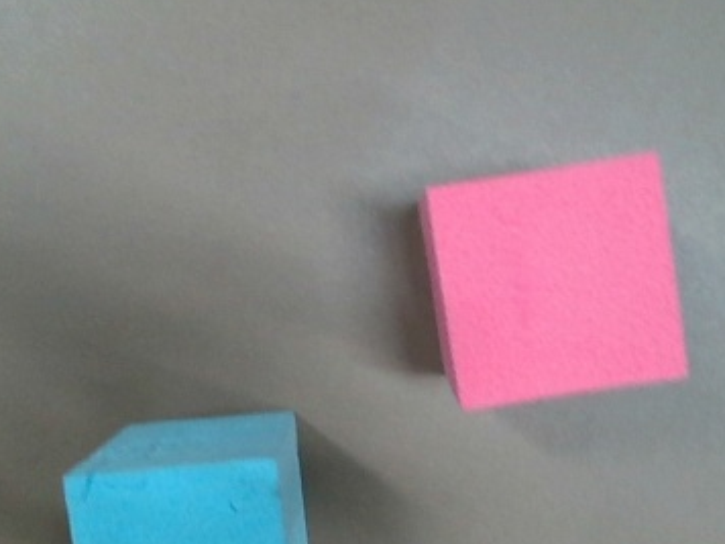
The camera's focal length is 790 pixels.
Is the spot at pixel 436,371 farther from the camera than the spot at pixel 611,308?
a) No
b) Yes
b
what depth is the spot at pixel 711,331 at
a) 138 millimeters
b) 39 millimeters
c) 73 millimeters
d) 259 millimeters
d
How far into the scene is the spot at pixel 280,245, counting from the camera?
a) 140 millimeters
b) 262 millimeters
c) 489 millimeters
b
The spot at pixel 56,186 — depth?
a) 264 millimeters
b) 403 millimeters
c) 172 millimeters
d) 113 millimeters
a
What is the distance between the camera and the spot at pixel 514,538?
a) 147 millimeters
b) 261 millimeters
b
